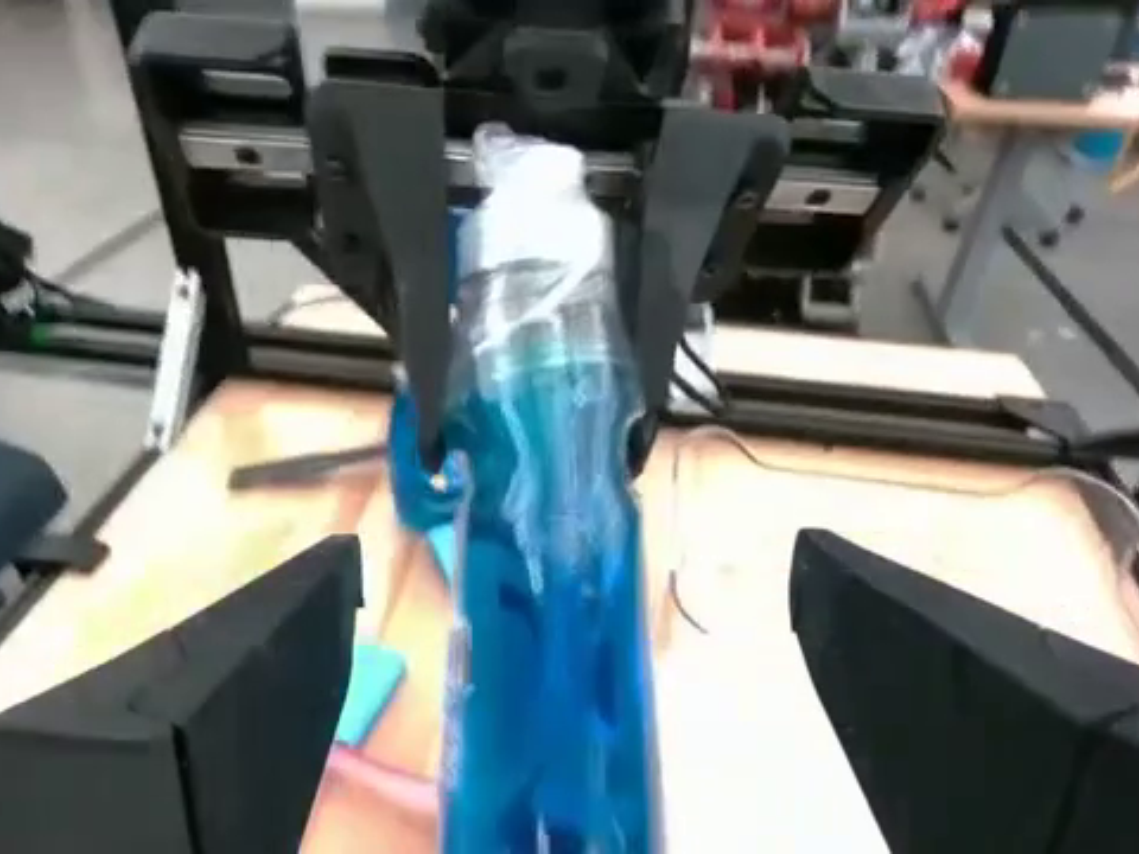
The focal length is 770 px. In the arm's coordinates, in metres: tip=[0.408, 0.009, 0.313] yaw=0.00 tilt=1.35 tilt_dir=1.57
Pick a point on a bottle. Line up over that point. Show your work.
Bottle: pixel (551, 779)
Spot straight below the gripper: (567, 578)
Offset right in the image ≈ -0.003 m
Offset up in the image ≈ -0.018 m
Image right, in the arm's axes = (cos(yaw), sin(yaw)) = (cos(0.00), sin(0.00)) = (1.000, 0.000)
Image up, in the arm's axes = (-sin(yaw), cos(yaw)) = (0.000, 1.000)
Move = offset right × image right + offset up × image up = -0.003 × (1.000, 0.000) + (-0.018) × (0.000, 1.000) = (-0.003, -0.018) m
Goal = tip + move = (0.408, 0.009) + (-0.003, -0.018) = (0.405, -0.009) m
Length of the move = √((-0.003)² + (-0.018)²) = 0.018 m
Lined up already (within 0.02 m)? 0.018 < 0.02, so yes
